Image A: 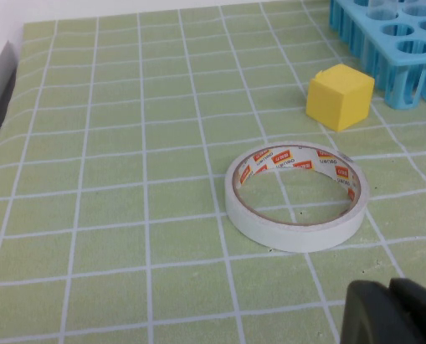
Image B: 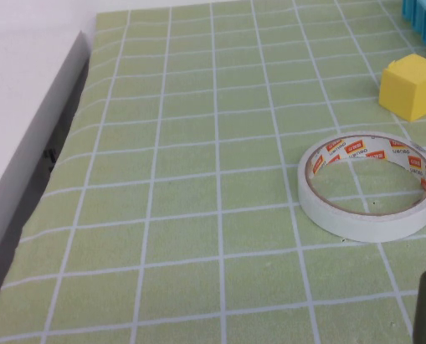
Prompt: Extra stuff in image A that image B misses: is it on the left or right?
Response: right

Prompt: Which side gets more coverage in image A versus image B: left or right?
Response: right

